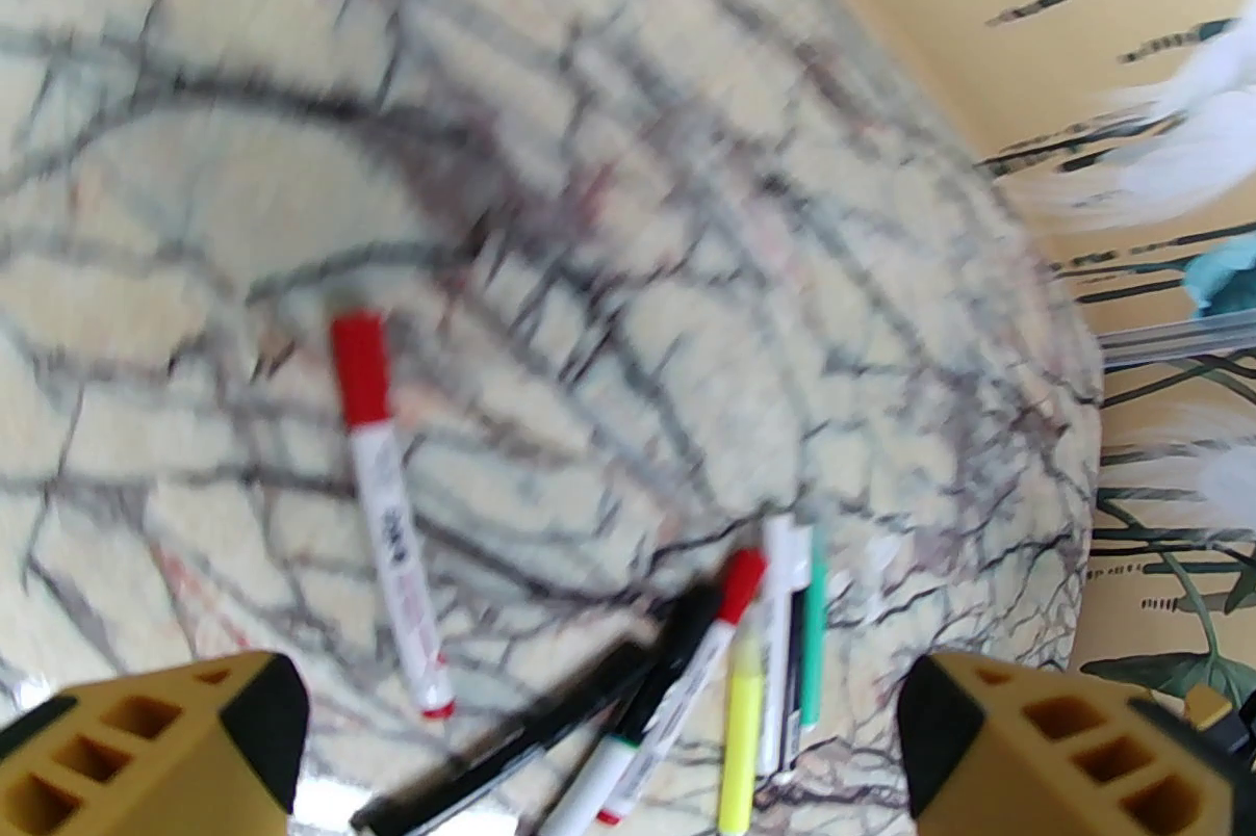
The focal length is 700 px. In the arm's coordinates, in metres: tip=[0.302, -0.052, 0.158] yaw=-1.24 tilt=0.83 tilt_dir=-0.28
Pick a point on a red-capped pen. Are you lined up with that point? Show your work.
Red-capped pen: pixel (382, 502)
Spot straight below the gripper: (334, 560)
Offset right in the picture ≈ 0.014 m
Offset up in the picture ≈ 0.020 m
Picture right, in the arm's axes = (cos(yaw), sin(yaw)) = (cos(-1.24), sin(-1.24)) = (0.325, -0.946)
Picture up, in the arm's axes = (-sin(yaw), cos(yaw)) = (0.946, 0.325)
Move = offset right · picture right + offset up · picture up = 0.014 · (0.325, -0.946) + 0.020 · (0.946, 0.325) = (0.023, -0.007) m
New position = tip + move = (0.302, -0.052) + (0.023, -0.007) = (0.325, -0.059) m
Distance to move = √(0.023² + (-0.007)²) = 0.024 m
Lined up (within 0.02 m)? 0.024 ≥ 0.02, so no
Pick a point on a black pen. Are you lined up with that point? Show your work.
Black pen: pixel (503, 753)
Spot straight below the gripper: (334, 560)
Offset right in the picture ≈ 0.058 m
Offset up in the picture ≈ -0.077 m
Picture right, in the arm's axes = (cos(yaw), sin(yaw)) = (cos(-1.24), sin(-1.24)) = (0.325, -0.946)
Picture up, in the arm's axes = (-sin(yaw), cos(yaw)) = (0.946, 0.325)
Move = offset right · picture right + offset up · picture up = 0.058 · (0.325, -0.946) + (-0.077) · (0.946, 0.325) = (-0.054, -0.080) m
New position = tip + move = (0.302, -0.052) + (-0.054, -0.080) = (0.248, -0.132) m
Distance to move = √((-0.054)² + (-0.080)²) = 0.097 m
Lined up (within 0.02 m)? 0.097 ≥ 0.02, so no
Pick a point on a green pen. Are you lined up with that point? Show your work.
Green pen: pixel (814, 627)
Spot straight below the gripper: (334, 560)
Offset right in the picture ≈ 0.232 m
Offset up in the picture ≈ -0.050 m
Picture right, in the arm's axes = (cos(yaw), sin(yaw)) = (cos(-1.24), sin(-1.24)) = (0.325, -0.946)
Picture up, in the arm's axes = (-sin(yaw), cos(yaw)) = (0.946, 0.325)
Move = offset right · picture right + offset up · picture up = 0.232 · (0.325, -0.946) + (-0.050) · (0.946, 0.325) = (0.028, -0.236) m
New position = tip + move = (0.302, -0.052) + (0.028, -0.236) = (0.330, -0.288) m
Distance to move = √(0.028² + (-0.236)²) = 0.238 m
Lined up (within 0.02 m)? 0.238 ≥ 0.02, so no
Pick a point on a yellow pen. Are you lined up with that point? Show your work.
Yellow pen: pixel (738, 748)
Spot straight below the gripper: (334, 560)
Offset right in the picture ≈ 0.182 m
Offset up in the picture ≈ -0.106 m
Picture right, in the arm's axes = (cos(yaw), sin(yaw)) = (cos(-1.24), sin(-1.24)) = (0.325, -0.946)
Picture up, in the arm's axes = (-sin(yaw), cos(yaw)) = (0.946, 0.325)
Move = offset right · picture right + offset up · picture up = 0.182 · (0.325, -0.946) + (-0.106) · (0.946, 0.325) = (-0.041, -0.207) m
New position = tip + move = (0.302, -0.052) + (-0.041, -0.207) = (0.261, -0.259) m
Distance to move = √((-0.041)² + (-0.207)²) = 0.211 m
Lined up (within 0.02 m)? 0.211 ≥ 0.02, so no
